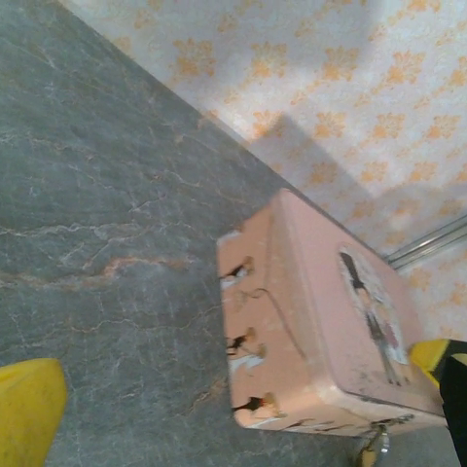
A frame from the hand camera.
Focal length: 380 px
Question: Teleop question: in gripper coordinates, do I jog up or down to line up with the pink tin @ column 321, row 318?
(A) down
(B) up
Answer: (A) down

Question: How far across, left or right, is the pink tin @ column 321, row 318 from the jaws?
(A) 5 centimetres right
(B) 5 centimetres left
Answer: (A) 5 centimetres right

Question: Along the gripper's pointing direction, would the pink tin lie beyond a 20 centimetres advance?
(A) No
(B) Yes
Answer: (A) No

